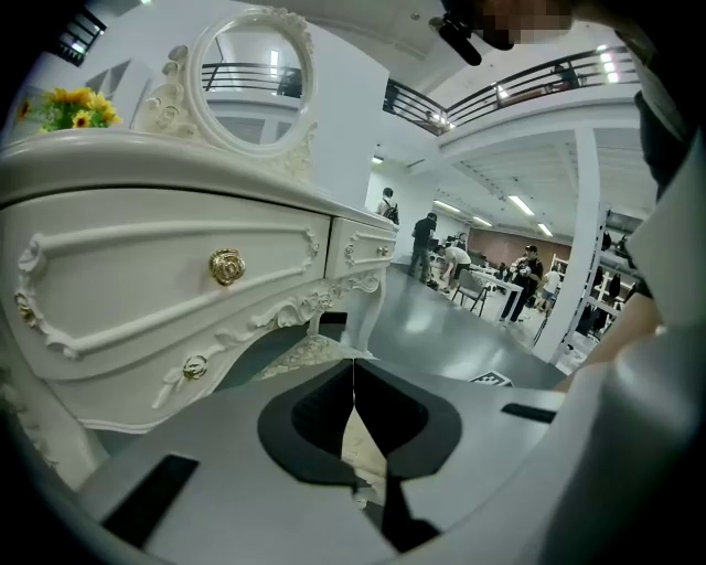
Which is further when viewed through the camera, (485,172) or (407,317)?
(485,172)

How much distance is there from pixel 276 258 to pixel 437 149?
3732mm

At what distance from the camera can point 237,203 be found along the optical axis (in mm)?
132

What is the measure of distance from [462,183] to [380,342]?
4.453 metres

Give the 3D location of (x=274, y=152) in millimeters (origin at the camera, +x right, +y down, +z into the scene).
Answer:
(-282, -460, 488)

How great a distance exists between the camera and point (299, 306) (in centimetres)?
27.9

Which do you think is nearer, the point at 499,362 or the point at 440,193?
the point at 499,362

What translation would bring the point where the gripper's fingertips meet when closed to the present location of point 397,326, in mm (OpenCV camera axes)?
(401, 366, 1321)

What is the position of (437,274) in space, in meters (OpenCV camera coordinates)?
(2.030, -0.118, 3.708)

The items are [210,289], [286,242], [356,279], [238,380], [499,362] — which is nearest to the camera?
[210,289]

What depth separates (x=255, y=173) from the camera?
0.125 metres

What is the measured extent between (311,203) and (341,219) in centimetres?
8.5

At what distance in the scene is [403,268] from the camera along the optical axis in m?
4.113

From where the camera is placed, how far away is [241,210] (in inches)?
5.41

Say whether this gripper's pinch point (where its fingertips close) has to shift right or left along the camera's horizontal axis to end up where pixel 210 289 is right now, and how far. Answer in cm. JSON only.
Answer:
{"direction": "left", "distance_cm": 13.6}

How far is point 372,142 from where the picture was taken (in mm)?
937

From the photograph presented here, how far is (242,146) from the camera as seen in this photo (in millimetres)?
379

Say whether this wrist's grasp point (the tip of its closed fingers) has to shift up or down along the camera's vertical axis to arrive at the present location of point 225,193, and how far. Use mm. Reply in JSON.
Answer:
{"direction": "up", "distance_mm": 129}

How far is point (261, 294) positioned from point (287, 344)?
34.77 inches

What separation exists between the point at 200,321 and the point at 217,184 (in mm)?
119

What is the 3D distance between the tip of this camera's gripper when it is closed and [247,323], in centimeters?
15.4

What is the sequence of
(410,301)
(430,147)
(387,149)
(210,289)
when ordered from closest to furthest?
1. (210,289)
2. (410,301)
3. (430,147)
4. (387,149)

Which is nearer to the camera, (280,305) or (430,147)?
(280,305)

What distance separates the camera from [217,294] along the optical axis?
0.431 feet

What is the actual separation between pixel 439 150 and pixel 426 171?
1042 mm

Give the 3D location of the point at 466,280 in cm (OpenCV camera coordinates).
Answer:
(178.4, 2.6, 231.3)

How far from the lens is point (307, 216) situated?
23.8cm
